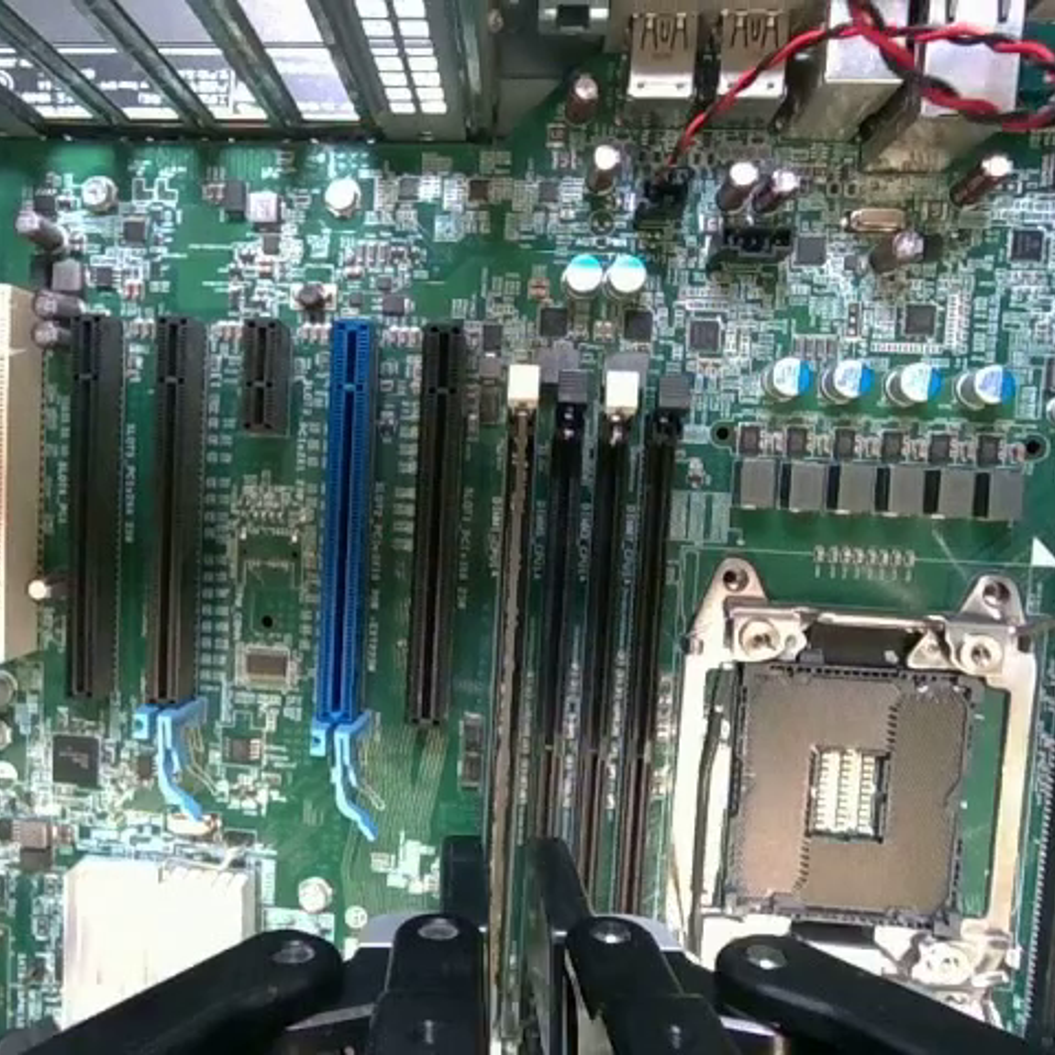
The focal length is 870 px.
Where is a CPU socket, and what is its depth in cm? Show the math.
Position in the image: (845, 770)
Edge pixels: (673, 775), (1028, 799)
Size in pixels = √((1028 - 673)² + (799 - 775)²) = 356 px
True size ≈ 7.9 cm
Distance = focal length × true size / size in pixels = 870 × 7.9 / 356 = 19.3 cm
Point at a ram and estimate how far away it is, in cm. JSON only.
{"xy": [511, 662], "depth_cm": 19.9}
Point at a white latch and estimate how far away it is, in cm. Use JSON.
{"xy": [524, 387], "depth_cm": 18.0}
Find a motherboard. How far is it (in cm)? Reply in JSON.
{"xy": [247, 473], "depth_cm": 20.6}
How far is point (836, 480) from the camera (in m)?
0.19
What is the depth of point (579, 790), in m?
0.20
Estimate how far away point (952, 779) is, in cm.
19.2
